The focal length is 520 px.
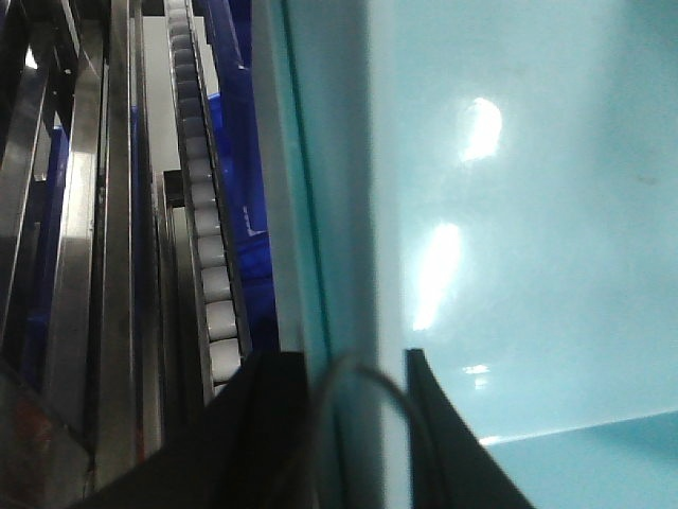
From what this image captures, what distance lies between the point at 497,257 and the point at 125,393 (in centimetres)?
28.2

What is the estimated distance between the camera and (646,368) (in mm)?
213

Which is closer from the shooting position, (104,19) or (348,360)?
(348,360)

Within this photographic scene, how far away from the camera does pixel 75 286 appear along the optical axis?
0.405 meters

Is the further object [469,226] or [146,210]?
[146,210]

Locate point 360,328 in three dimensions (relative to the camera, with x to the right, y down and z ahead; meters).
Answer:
(0.005, 0.015, 0.081)

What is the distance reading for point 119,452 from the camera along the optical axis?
33.8 cm

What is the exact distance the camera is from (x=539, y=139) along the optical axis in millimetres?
188

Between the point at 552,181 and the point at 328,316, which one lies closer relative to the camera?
the point at 328,316

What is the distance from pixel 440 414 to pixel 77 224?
0.426 meters

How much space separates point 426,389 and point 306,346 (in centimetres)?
2.2

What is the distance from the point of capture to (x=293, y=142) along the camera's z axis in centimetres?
10.3

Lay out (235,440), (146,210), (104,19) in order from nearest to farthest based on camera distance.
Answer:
1. (235,440)
2. (146,210)
3. (104,19)

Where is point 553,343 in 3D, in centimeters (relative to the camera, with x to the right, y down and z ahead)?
(8.4, 4.2, 19.6)

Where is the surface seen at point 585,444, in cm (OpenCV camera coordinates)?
(10.2, 8.4, 20.8)

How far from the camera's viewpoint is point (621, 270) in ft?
0.664

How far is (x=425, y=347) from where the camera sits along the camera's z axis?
7.28 inches

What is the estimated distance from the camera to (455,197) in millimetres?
178

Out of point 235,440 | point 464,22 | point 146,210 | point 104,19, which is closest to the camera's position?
point 235,440

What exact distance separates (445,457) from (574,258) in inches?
5.66

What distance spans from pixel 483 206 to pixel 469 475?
4.84 inches

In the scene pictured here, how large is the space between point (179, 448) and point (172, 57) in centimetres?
68.0

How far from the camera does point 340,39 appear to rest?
78mm
